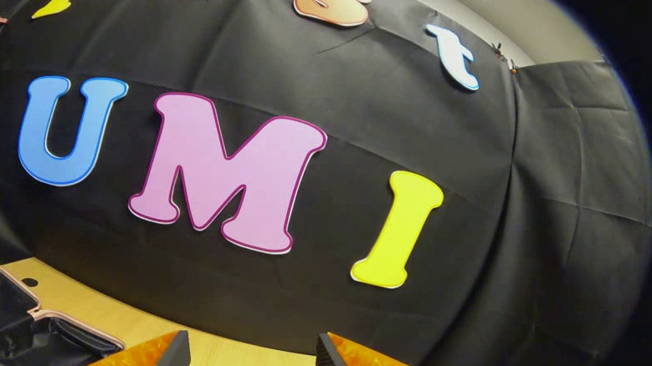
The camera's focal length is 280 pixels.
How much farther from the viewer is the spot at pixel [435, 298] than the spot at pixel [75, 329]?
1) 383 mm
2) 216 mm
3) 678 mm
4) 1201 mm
1
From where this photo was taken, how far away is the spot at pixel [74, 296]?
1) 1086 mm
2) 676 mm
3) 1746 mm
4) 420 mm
4
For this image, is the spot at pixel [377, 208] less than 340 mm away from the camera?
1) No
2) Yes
1
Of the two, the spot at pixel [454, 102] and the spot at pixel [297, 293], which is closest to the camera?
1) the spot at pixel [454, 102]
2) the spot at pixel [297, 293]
2
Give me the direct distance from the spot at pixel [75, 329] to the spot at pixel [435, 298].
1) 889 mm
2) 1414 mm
1
